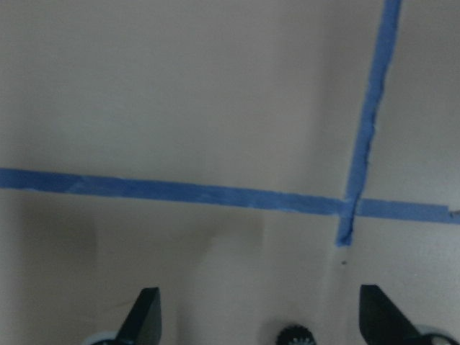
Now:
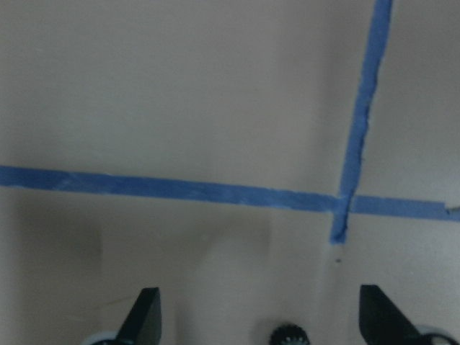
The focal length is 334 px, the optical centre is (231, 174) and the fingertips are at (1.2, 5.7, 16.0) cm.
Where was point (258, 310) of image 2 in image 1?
[265, 312]
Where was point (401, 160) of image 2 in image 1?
[406, 165]
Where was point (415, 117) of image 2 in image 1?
[421, 124]
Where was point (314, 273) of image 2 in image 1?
[321, 275]
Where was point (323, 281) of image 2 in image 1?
[329, 283]
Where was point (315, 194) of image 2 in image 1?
[321, 197]
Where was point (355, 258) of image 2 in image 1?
[361, 260]
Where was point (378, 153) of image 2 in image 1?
[384, 157]
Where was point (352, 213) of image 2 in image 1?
[358, 216]
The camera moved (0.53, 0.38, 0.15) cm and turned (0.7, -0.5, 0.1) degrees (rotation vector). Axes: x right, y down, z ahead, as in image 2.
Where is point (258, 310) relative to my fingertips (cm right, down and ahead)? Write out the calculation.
Same point in image 1: (265, 312)
Lens distortion: small
Without the rotation = (265, 312) rotated by (-0.7, 0.5, -0.1) degrees = (268, 317)
Shift in x = 268 - 258 = 10 px
Pixels from centre = 268 - 231 = 37 px
Depth = (focal length * move right - pixels from centre * move ahead) / shift = (334 * 0.53 - 37 * 0.15) / 10 = (177.02 - 5.55) / 10 = 171.47 / 10 = 17.1 cm
Right of the camera = (x - centre x) * depth / focal length = (258 - 231) * 17.1 / 334 = 1.4 cm
Down from the camera = (y - centre y) * depth / focal length = (310 - 174) * 17.1 / 334 = 7.0 cm
Offset = (right, down, depth) - fingertips = (1.4, 7.0, 17.1) - (1.2, 5.7, 16.0) = (0.2, 1.3, 1.1) cm
Between the fingers? maybe
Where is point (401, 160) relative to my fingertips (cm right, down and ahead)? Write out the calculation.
Same point in image 1: (406, 165)
Lens distortion: small
Without the rotation = (406, 165) rotated by (-0.7, 0.5, -0.1) degrees = (410, 169)
Shift in x = 410 - 401 = 9 px, too small to triangulate
Depth ≈ 15.9 cm
Right of the camera = (x - centre x) * depth / focal length = (401 - 231) * 15.9 / 334 = 8.1 cm
Down from the camera = (y - centre y) * depth / focal length = (160 - 174) * 15.9 / 334 = -0.7 cm
Offset = (right, down, depth) - fingertips = (8.1, -0.7, 15.9) - (1.2, 5.7, 16.0) = (6.9, -6.4, -0.1) cm
Between the fingers? no
